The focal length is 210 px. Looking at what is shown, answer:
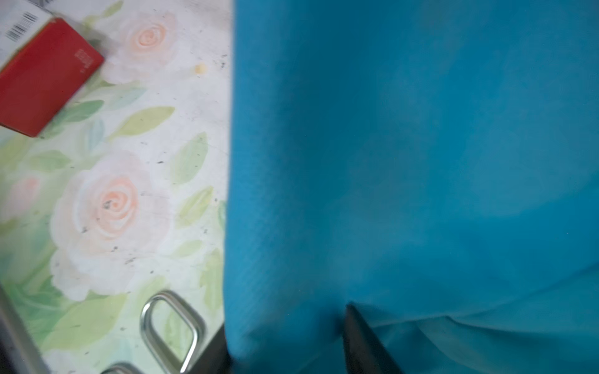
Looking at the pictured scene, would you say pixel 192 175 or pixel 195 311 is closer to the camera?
pixel 195 311

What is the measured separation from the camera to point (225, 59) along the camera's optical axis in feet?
0.627

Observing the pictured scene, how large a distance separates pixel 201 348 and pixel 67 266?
120 millimetres

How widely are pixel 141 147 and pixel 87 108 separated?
0.252 ft

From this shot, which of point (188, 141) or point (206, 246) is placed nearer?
point (206, 246)

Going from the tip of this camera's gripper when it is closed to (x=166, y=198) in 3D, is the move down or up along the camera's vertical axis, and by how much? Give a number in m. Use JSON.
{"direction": "up", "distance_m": 0.048}

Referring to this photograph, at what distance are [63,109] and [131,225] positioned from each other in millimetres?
141

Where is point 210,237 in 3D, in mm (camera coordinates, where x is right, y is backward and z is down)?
(-59, -148, 28)

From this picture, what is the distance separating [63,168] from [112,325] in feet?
0.439

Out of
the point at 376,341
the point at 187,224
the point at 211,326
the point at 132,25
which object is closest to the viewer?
the point at 376,341

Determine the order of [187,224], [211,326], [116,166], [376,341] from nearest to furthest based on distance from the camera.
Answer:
[376,341] < [211,326] < [187,224] < [116,166]

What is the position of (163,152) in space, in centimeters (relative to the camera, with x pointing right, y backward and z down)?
(-10.7, -17.2, -3.3)

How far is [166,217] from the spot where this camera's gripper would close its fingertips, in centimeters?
11.8

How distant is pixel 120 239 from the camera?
0.156 m

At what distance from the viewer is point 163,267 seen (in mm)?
146

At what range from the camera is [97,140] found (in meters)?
0.183

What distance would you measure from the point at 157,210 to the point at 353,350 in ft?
0.510

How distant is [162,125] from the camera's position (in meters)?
0.179

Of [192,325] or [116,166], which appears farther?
[116,166]

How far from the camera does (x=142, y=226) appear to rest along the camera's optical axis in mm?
156

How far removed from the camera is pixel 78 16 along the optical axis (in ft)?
0.770

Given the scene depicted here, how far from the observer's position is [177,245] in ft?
0.490

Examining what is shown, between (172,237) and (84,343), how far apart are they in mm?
83

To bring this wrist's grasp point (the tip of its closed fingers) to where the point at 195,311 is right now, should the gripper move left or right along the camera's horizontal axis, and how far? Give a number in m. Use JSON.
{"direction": "left", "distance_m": 0.065}

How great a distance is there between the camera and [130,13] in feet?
0.739

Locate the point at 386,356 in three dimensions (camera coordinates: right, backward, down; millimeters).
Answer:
(29, -66, 47)

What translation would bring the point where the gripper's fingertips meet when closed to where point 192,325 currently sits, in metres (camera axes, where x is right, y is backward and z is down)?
(-0.065, -0.038, 0.026)
